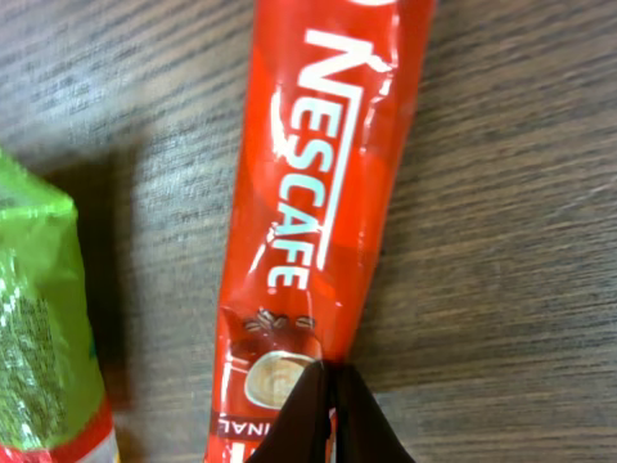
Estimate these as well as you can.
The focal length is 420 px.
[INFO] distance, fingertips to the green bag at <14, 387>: 7 cm
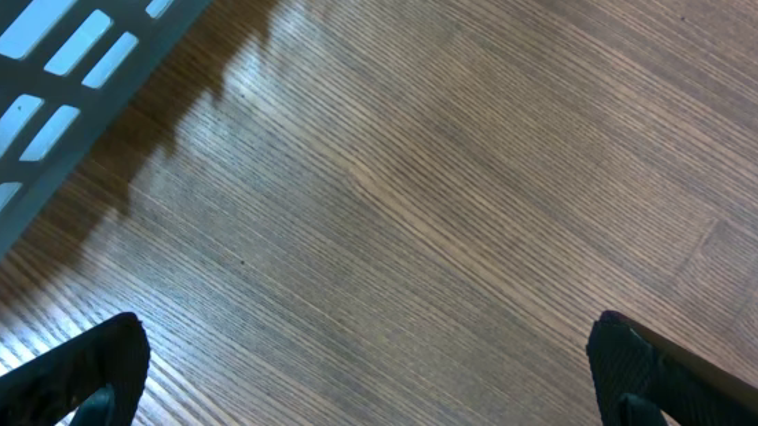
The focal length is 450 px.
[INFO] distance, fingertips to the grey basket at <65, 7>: 14 cm
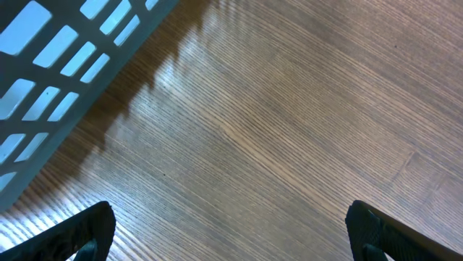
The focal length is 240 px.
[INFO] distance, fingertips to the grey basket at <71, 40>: 13 cm
